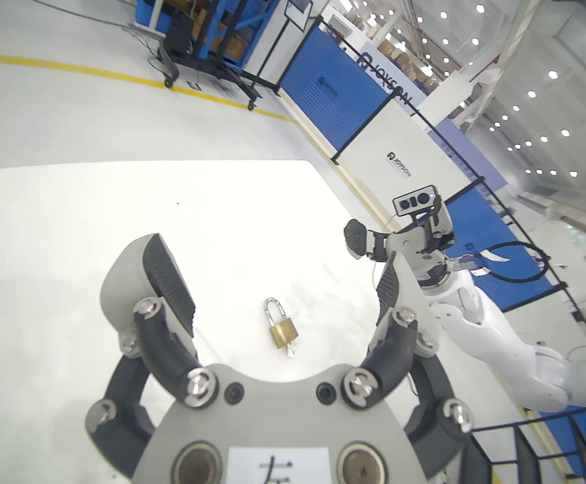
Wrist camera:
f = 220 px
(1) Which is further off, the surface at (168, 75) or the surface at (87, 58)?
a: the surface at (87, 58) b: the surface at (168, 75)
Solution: b
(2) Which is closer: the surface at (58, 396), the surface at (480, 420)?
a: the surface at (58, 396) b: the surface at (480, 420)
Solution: a
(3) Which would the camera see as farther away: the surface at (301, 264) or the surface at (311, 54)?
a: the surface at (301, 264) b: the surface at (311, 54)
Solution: b
